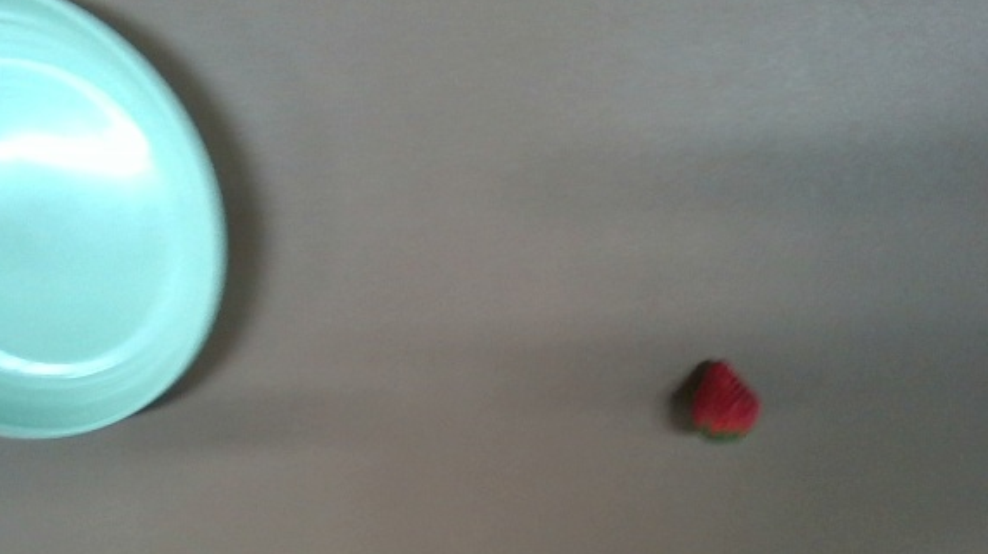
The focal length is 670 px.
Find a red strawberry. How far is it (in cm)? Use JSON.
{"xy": [724, 404], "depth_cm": 31.4}
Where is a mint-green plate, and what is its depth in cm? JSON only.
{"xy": [52, 220], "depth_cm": 30.8}
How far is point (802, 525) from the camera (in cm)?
36.1
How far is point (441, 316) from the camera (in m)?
0.325
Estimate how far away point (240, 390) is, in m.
0.339
